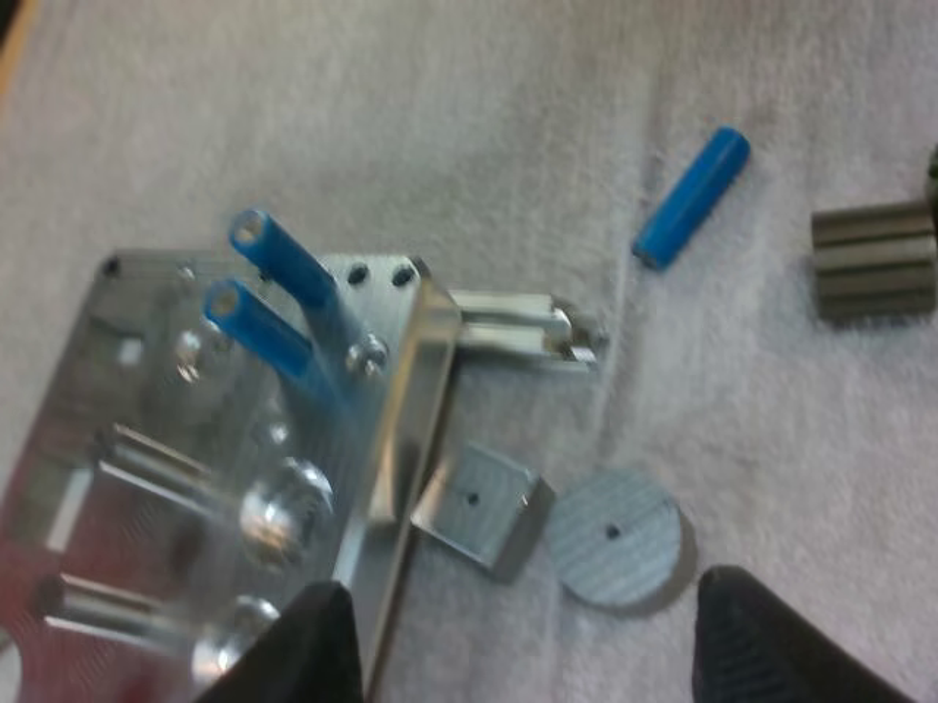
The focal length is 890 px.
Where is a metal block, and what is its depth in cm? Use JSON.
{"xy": [484, 504], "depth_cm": 34.1}
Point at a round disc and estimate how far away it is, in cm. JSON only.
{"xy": [613, 527], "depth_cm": 32.0}
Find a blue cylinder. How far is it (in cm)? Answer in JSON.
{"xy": [718, 164], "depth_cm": 38.1}
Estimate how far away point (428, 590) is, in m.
0.37
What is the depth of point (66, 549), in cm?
37.2
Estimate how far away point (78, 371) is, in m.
0.41
